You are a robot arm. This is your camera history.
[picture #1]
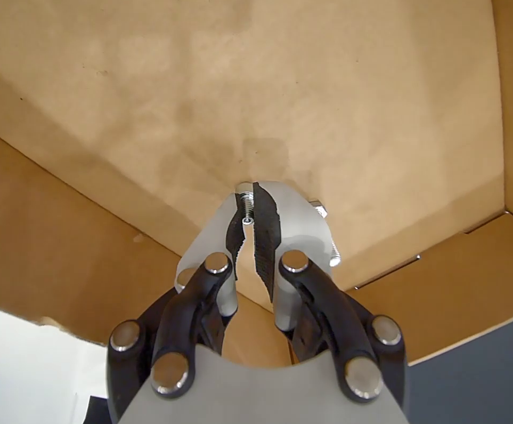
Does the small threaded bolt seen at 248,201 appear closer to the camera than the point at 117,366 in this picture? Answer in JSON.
{"estimate": false}
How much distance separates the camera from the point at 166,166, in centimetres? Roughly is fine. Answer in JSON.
{"estimate_cm": 13}
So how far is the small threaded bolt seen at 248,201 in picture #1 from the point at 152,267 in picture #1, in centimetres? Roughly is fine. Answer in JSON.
{"estimate_cm": 6}
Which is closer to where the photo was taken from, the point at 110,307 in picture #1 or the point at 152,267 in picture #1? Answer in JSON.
{"estimate": "point at 110,307 in picture #1"}
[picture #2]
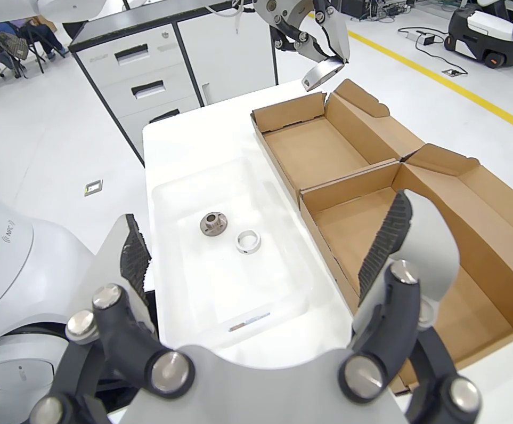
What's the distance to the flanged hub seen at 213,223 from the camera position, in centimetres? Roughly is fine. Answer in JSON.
{"estimate_cm": 51}
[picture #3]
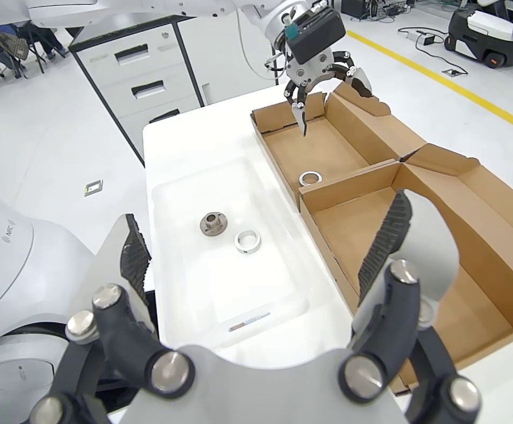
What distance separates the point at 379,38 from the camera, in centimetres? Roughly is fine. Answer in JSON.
{"estimate_cm": 252}
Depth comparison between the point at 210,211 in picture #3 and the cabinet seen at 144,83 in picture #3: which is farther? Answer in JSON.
{"estimate": "cabinet seen at 144,83 in picture #3"}
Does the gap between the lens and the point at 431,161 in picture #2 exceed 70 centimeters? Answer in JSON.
{"estimate": false}
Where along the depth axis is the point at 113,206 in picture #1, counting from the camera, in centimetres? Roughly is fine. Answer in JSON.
{"estimate_cm": 14}
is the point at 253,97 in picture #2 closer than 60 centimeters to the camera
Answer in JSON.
{"estimate": false}
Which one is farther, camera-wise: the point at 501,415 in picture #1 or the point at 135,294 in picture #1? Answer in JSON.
{"estimate": "point at 501,415 in picture #1"}
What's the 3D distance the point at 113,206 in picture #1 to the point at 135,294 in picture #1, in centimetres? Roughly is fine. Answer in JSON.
{"estimate_cm": 5}
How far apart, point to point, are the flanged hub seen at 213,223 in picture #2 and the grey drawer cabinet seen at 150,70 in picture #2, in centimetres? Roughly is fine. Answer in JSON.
{"estimate_cm": 81}
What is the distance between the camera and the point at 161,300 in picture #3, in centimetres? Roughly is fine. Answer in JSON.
{"estimate_cm": 45}
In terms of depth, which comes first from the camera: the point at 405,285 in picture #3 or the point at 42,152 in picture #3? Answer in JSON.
{"estimate": "point at 405,285 in picture #3"}
